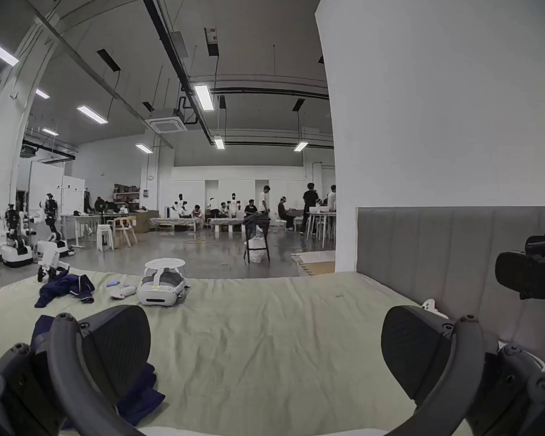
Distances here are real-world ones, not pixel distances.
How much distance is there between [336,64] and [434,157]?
1306 mm

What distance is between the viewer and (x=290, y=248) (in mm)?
4412

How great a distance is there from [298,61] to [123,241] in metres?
6.687

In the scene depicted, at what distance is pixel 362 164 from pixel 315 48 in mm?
5365

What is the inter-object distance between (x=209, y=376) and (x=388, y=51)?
148.3cm

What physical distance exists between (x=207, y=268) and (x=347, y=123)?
2.604m

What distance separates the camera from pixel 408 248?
28.30 inches

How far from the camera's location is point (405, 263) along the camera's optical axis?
0.732 m

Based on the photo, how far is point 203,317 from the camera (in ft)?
2.058

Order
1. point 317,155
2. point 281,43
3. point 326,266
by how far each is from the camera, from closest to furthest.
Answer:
point 326,266 < point 281,43 < point 317,155

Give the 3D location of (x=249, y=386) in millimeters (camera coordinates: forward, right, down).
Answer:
(338, -46, 357)

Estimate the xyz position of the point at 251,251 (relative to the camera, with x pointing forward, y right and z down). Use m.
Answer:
(3.240, -0.330, 0.529)

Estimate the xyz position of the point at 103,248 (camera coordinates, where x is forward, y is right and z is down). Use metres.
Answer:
(3.439, -3.674, 0.693)

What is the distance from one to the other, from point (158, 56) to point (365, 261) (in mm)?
6645

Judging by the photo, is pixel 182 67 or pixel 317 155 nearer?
pixel 182 67

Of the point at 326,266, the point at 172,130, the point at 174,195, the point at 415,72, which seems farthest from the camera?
the point at 174,195

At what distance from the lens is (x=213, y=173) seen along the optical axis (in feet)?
23.598

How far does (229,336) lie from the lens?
20.85 inches

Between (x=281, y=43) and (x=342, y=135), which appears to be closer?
(x=342, y=135)

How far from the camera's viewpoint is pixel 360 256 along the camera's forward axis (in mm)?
1105

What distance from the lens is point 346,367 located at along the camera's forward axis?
383mm

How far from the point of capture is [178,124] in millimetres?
5006

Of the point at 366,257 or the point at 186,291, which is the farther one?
the point at 366,257
